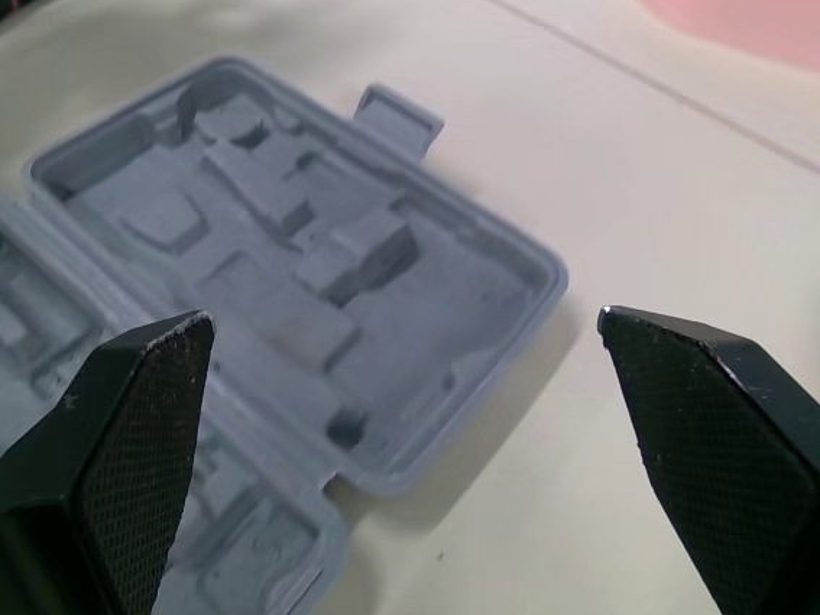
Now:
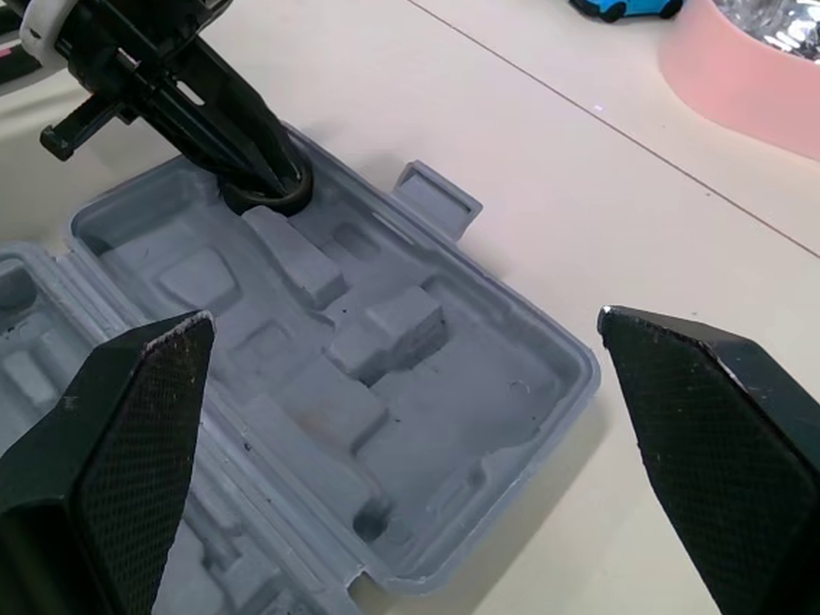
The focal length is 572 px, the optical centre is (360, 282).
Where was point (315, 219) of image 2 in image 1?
[278, 150]
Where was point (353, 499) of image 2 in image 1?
[324, 409]
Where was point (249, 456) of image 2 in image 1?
[220, 375]
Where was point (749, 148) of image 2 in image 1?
[721, 57]
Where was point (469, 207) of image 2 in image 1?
[430, 125]
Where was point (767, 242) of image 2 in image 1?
[738, 146]
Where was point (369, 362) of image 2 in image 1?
[337, 282]
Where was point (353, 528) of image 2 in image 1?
[327, 436]
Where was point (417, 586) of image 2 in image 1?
[390, 483]
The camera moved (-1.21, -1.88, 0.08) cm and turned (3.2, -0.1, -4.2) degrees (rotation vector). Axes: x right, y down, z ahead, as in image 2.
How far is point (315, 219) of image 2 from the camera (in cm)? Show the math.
Same point in image 1: (278, 150)
Lens distortion: small
Without the rotation = (278, 150) rotated by (-3.2, 0.1, 4.2) degrees = (289, 178)
Parallax in y = 178 - 219 = -41 px
Pixels from centre = 178 - 282 = -104 px
Depth = (focal length * move down - pixels from centre * move ahead) / parallax = (572 * (-1.88) - (-104) * 0.08) / (-41) = (-1075.36 - (-8.32)) / (-41) = -1067.04 / (-41) = 26.0 cm
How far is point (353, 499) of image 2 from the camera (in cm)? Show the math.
Same point in image 1: (324, 409)
Lens distortion: small
Without the rotation = (324, 409) rotated by (-3.2, 0.1, 4.2) degrees = (314, 440)
Parallax in y = 440 - 499 = -59 px
Pixels from centre = 440 - 282 = 158 px
Depth = (focal length * move down - pixels from centre * move ahead) / parallax = (572 * (-1.88) - 158 * 0.08) / (-59) = (-1075.36 - 12.64) / (-59) = -1088 / (-59) = 18.4 cm
